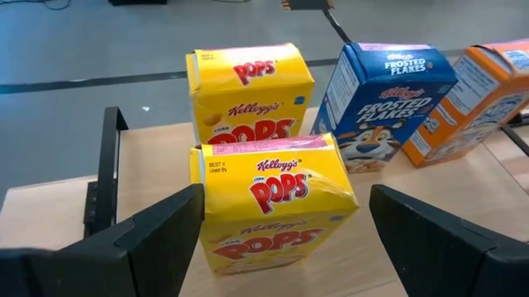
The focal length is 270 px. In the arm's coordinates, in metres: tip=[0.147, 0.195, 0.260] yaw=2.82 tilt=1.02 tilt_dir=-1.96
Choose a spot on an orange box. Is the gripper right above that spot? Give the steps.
Orange box: pixel (474, 91)
Going straight down, the gripper lands at: (290, 197)
Gap right in the image ≈ 0.156 m
Gap up in the image ≈ 0.112 m
Image right, in the arm's axes = (cos(yaw), sin(yaw)) = (cos(2.82), sin(2.82)) = (-0.949, 0.316)
Image up, in the arm's axes = (-sin(yaw), cos(yaw)) = (-0.316, -0.949)
Move = gap right × image right + gap up × image up = 0.156 × (-0.949, 0.316) + 0.112 × (-0.316, -0.949) = (-0.183, -0.057) m
Goal = tip + move = (0.147, 0.195) + (-0.183, -0.057) = (-0.036, 0.138) m
Length of the move = √((-0.183)² + (-0.057)²) = 0.192 m
Lined up (within 0.02 m)? 0.192 ≥ 0.02, so no
